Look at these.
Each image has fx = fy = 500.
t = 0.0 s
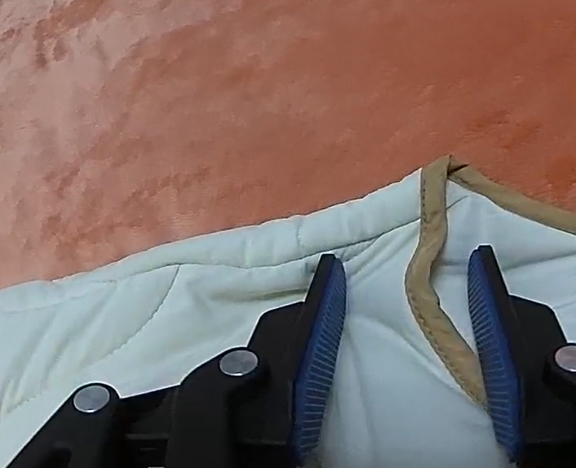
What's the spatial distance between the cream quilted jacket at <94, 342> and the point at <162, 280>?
Approximately 30 mm
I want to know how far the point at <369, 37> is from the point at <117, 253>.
Approximately 115 mm
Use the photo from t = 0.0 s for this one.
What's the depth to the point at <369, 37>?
Approximately 168 mm
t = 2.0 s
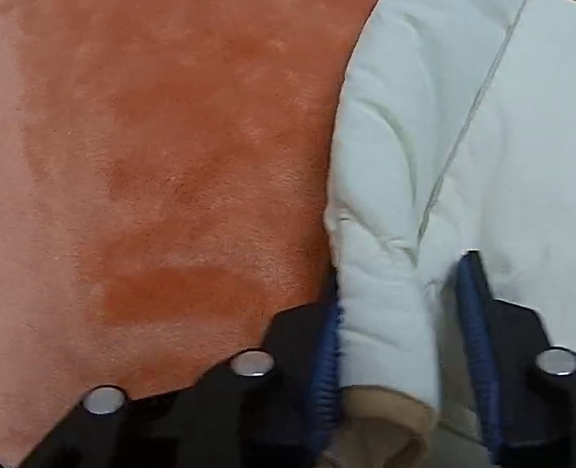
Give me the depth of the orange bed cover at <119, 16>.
Approximately 178 mm
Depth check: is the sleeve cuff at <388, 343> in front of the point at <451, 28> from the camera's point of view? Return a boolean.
True
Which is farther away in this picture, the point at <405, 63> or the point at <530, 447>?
The point at <405, 63>
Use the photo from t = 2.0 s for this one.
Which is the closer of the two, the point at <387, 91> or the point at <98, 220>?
The point at <387, 91>
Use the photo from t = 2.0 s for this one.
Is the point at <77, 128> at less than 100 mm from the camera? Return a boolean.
False
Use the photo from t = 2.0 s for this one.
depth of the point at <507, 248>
Approximately 121 mm
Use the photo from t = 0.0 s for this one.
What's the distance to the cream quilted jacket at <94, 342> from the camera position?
Approximately 141 mm
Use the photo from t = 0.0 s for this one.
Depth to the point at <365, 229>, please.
Approximately 128 mm
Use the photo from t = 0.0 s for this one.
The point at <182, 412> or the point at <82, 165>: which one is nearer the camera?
The point at <182, 412>
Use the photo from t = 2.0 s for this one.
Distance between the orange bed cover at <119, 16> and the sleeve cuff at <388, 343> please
Approximately 158 mm
